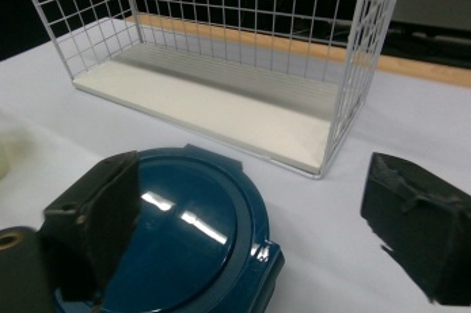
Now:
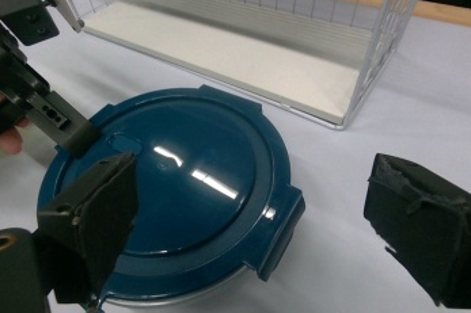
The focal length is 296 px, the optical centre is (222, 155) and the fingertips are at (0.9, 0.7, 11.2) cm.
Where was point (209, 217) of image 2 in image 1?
[194, 273]
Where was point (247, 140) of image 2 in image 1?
[229, 196]
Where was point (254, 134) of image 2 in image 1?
[235, 192]
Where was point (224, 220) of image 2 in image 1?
[208, 277]
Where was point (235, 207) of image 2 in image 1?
[217, 265]
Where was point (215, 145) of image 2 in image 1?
[198, 200]
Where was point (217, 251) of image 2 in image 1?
[201, 310]
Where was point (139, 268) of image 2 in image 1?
out of view
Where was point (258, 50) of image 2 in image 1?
[239, 105]
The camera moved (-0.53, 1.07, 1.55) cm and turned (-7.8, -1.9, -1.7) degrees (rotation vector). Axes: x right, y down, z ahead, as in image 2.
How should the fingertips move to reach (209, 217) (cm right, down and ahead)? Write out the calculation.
Same point in image 1: (194, 273)
Lens distortion: small, but the parallax is too slight for a reliable depth
Estimated depth ≈ 15.1 cm
Right of the camera = (x - centre x) · depth / focal length = (209 - 222) · 15.1 / 296 = -0.7 cm
Down from the camera = (y - centre y) · depth / focal length = (217 - 155) · 15.1 / 296 = 3.2 cm
Offset = (right, down, depth) - fingertips = (-0.7, 3.2, 15.1) - (0.9, 0.7, 11.2) = (-1.6, 2.5, 3.9) cm
Between the fingers? no
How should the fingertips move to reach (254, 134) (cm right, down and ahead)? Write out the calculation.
Same point in image 1: (235, 192)
Lens distortion: small
Without the rotation = (235, 192) rotated by (7.8, 1.9, 1.7) degrees = (244, 152)
Shift in y = 152 - 134 = 18 px
Pixels from centre = 152 - 155 = -3 px
Depth = (focal length · move down - pixels from centre · move ahead) / shift = (296 · 1.07 - (-3) · 1.55) / 18 = (316.72 - (-4.65)) / 18 = 321.37 / 18 = 17.9 cm
Right of the camera = (x - centre x) · depth / focal length = (254 - 222) · 17.9 / 296 = 1.9 cm
Down from the camera = (y - centre y) · depth / focal length = (134 - 155) · 17.9 / 296 = -1.3 cm
Offset = (right, down, depth) - fingertips = (1.9, -1.3, 17.9) - (0.9, 0.7, 11.2) = (1.0, -2.0, 6.7) cm
Between the fingers? no
